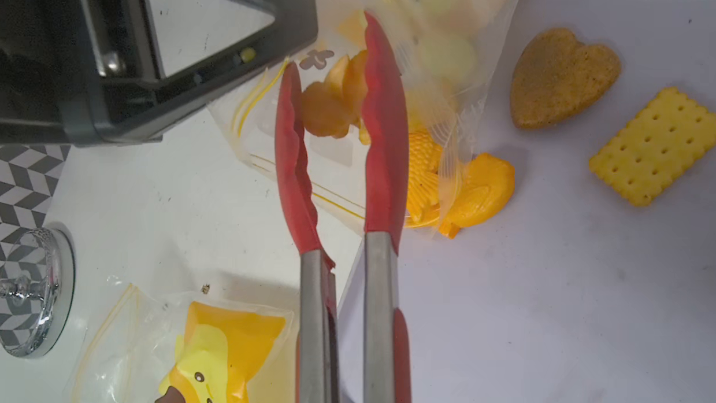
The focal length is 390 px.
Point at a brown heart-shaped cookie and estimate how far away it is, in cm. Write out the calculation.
Position in the image: (563, 77)
Edges: (516, 63), (594, 102)
Size in pixels = √((594 - 516)² + (102 - 63)²) = 87 px
Actual size ≈ 4.4 cm
Depth = focal length × actual size / size in pixels = 390 × 4.4 / 87 = 19.7 cm
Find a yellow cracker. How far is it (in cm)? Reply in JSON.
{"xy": [657, 144], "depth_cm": 18.2}
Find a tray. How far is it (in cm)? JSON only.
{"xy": [648, 377], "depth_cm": 17.5}
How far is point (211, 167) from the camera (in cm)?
34.6
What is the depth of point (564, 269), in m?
0.20
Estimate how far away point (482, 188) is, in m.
0.21
